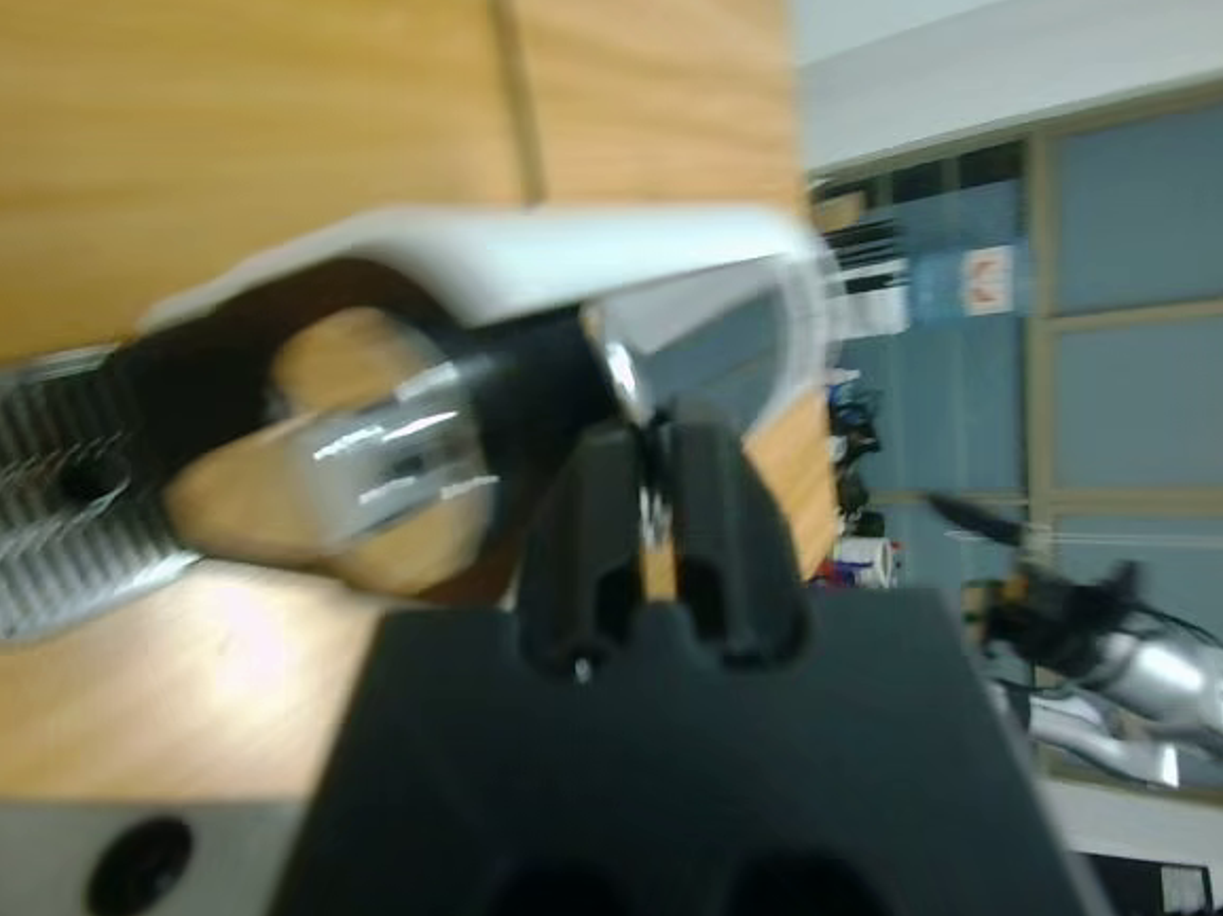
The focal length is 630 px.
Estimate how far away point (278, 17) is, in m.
0.285
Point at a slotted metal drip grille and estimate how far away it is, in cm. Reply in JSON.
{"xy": [56, 519], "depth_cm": 20.6}
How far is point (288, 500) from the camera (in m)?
0.131
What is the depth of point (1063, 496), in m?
2.640
